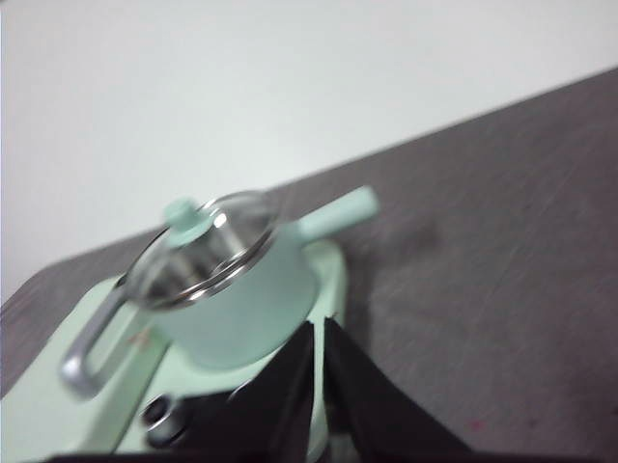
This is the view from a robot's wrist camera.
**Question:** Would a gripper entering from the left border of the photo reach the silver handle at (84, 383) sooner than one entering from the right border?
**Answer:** Yes

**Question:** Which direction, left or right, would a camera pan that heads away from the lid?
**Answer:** Right

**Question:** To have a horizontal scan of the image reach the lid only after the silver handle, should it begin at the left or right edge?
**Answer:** Left

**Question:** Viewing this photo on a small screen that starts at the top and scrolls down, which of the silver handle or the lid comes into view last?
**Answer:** The silver handle

